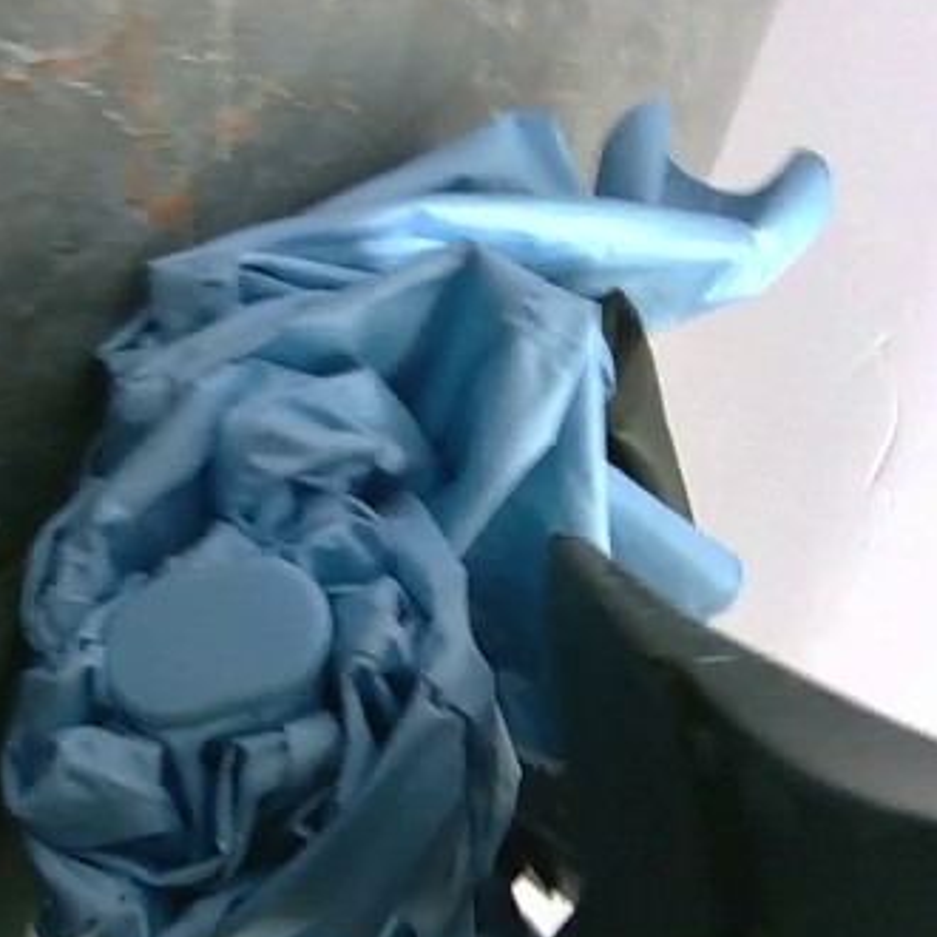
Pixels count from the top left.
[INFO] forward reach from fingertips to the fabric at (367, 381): 14 mm
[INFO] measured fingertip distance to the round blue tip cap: 34 mm
